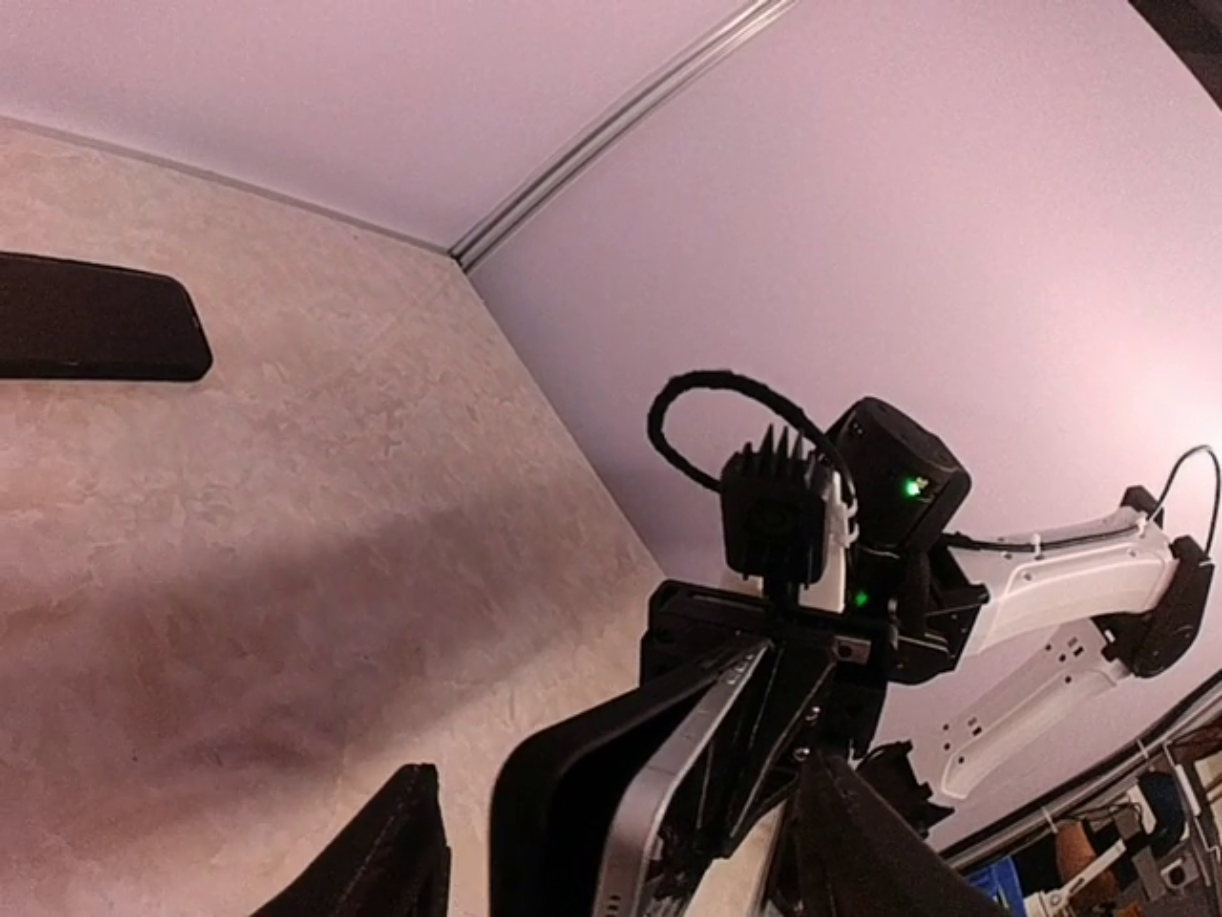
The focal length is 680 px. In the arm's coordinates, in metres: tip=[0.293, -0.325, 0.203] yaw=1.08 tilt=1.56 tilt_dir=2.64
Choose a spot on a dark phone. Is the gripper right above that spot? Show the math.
Dark phone: at (79, 319)
Where the gripper would land: (557, 824)
Offset right in the image ≈ -0.201 m
Offset up in the image ≈ 0.201 m
Image right, in the arm's axes = (cos(yaw), sin(yaw)) = (cos(1.08), sin(1.08)) = (0.471, 0.882)
Image up, in the arm's axes = (-sin(yaw), cos(yaw)) = (-0.882, 0.471)
Move = offset right × image right + offset up × image up = -0.201 × (0.471, 0.882) + 0.201 × (-0.882, 0.471) = (-0.272, -0.083) m
Target = tip + move = (0.293, -0.325) + (-0.272, -0.083) = (0.021, -0.408) m
Distance to move = √((-0.272)² + (-0.083)²) = 0.284 m
Lined up (within 0.02 m)? 0.284 ≥ 0.02, so no
